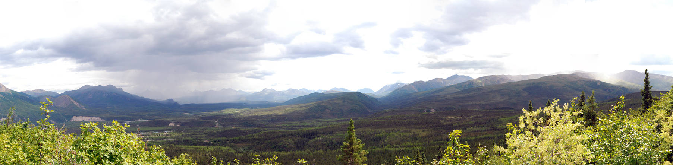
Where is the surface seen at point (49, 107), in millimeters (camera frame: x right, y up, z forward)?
(-14626, -1252, 12172)

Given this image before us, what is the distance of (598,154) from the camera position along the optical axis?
15.1 meters

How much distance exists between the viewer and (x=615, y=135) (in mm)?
15930

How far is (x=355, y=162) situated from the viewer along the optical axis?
42656mm

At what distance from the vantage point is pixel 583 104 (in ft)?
173

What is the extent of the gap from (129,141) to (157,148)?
12592 millimetres

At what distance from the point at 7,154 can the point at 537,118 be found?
94.3ft

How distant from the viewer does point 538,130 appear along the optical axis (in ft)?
39.4

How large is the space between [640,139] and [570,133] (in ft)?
23.3

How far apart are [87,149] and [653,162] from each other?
28343mm

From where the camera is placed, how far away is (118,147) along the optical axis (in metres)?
11.0

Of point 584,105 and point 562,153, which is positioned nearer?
point 562,153

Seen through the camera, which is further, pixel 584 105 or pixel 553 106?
pixel 584 105

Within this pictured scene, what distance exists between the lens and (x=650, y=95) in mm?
47531

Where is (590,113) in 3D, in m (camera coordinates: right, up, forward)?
(53.42, -6.60, 50.41)

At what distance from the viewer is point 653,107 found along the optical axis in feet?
117

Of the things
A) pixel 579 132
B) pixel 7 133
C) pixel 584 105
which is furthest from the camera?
pixel 584 105

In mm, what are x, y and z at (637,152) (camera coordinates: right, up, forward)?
(17176, -3980, 13656)

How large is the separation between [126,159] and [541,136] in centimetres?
1932

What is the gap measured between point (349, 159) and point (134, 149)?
34.2m

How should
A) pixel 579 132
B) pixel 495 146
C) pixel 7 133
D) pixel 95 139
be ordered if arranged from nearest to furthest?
pixel 95 139, pixel 495 146, pixel 579 132, pixel 7 133

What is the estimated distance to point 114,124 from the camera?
1199 cm
